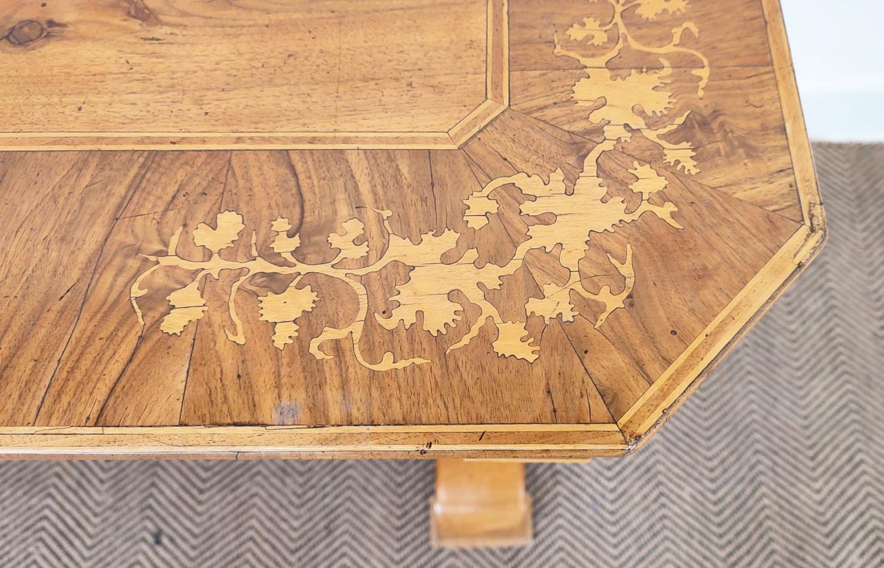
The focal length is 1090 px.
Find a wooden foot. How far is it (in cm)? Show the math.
Pixel: (480, 504)
Opposite edges: (431, 500), (530, 509)
Apparent span = √((530 − 431)² + (509 − 500)²) = 99 px
Physical span ≈ 9.0 cm
Depth = focal length × physical span / apparent span = 1090 × 9.0 / 99 = 99.1 cm
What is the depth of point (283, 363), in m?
0.71
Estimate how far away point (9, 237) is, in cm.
75.2
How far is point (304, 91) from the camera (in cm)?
80.6
